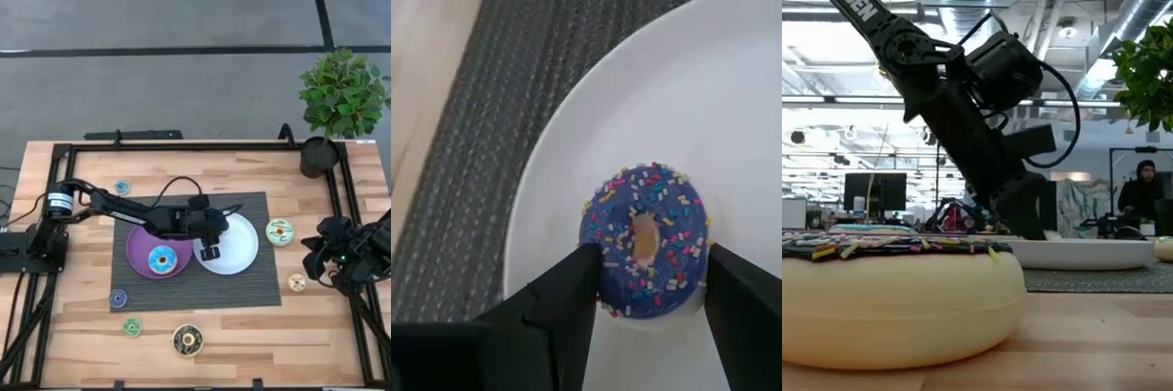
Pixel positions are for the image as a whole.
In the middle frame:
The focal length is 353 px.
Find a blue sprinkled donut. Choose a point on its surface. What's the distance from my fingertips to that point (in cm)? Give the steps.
Where the fingertips would meet: at (652, 260), depth ≈ 11.0 cm
Blue sprinkled donut: at (643, 253), depth ≈ 10.1 cm
Ahead = object depth - fingertip depth = 10.1 - 11.0 = -0.9 cm
Right of the fingertips ≈ -0.3 cm
Down from the fingertips ≈ -0.4 cm
Straight-line distance = √(ahead² + right² + down²) = √((-0.9)² + (-0.3)² + (-0.4)²) = 1.0 cm
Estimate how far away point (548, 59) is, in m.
0.174
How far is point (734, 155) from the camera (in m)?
0.129
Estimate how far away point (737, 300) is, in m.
0.077
